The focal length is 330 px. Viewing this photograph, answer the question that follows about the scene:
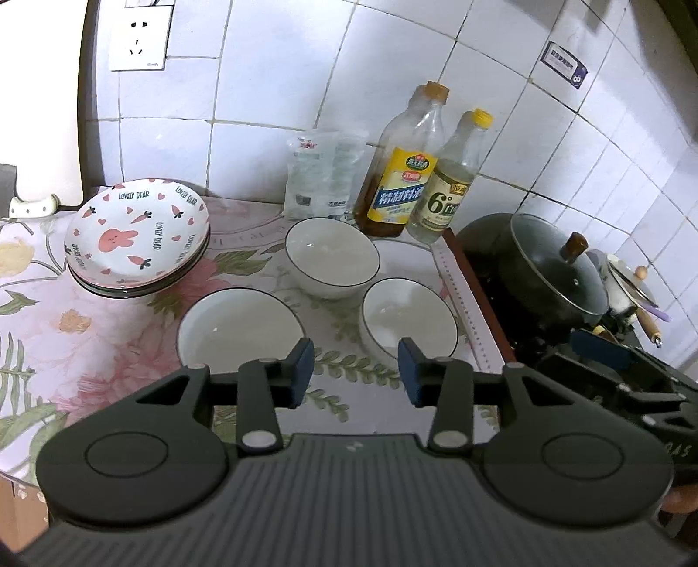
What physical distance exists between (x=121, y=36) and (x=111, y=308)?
1.160ft

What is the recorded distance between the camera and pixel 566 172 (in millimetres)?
581

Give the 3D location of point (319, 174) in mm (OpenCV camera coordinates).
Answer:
(-48, -141, 461)

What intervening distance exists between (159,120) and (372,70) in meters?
0.31

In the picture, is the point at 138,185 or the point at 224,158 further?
the point at 224,158

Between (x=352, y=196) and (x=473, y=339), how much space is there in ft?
0.99

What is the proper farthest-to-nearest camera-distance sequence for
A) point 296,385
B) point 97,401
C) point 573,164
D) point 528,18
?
point 573,164 > point 528,18 > point 97,401 > point 296,385

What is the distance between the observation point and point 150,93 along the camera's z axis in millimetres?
341

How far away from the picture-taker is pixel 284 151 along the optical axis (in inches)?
18.32

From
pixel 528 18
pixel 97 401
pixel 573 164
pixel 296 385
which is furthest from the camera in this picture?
pixel 573 164

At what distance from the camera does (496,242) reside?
0.56 m

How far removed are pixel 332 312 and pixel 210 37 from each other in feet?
1.30

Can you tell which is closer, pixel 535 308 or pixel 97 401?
pixel 97 401

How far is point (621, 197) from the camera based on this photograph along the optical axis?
67.1cm

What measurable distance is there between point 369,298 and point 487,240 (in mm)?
419

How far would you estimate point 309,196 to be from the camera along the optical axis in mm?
470

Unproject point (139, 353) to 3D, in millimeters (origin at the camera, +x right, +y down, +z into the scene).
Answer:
(-227, 88, 287)

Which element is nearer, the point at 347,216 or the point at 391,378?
the point at 391,378

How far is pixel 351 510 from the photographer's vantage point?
0.139 ft

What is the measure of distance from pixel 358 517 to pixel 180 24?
1.577ft

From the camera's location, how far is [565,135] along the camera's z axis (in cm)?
50.8

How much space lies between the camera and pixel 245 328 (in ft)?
1.06

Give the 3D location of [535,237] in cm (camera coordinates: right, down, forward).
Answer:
(32.7, -6.0, 51.5)
